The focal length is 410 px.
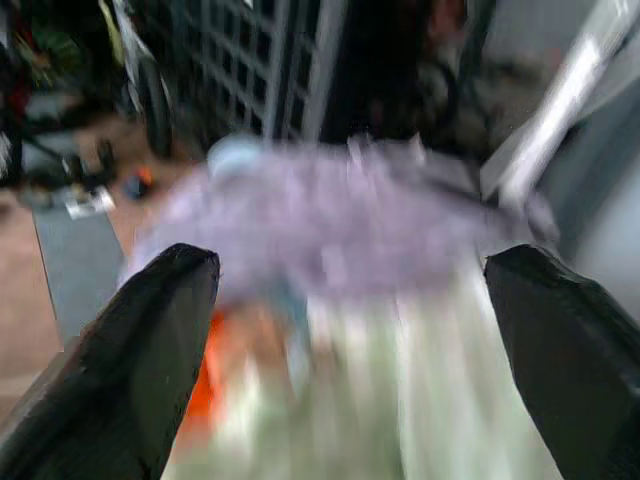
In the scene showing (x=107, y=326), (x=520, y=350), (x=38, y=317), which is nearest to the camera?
(x=107, y=326)

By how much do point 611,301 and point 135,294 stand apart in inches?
3.23

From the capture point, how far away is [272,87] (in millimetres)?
1124

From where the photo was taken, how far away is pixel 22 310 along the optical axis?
36.96 inches

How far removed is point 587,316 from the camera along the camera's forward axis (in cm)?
6.8

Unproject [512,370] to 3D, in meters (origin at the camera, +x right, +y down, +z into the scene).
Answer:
(0.044, 0.031, 0.093)

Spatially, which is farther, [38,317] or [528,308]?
[38,317]

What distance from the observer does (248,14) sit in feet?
3.683

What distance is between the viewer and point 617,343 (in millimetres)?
64

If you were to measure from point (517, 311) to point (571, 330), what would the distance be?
0.058 ft

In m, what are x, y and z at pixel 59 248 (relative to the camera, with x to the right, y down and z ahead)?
(-0.703, 0.037, 1.089)

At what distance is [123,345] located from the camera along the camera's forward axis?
0.061m

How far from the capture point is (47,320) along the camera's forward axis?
0.931 m

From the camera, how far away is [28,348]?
2.890 ft

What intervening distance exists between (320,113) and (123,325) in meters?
1.034

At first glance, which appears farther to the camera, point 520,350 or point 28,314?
point 28,314

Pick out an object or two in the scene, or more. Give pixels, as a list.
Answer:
- lilac garment [340, 210]

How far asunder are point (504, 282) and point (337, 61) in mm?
983
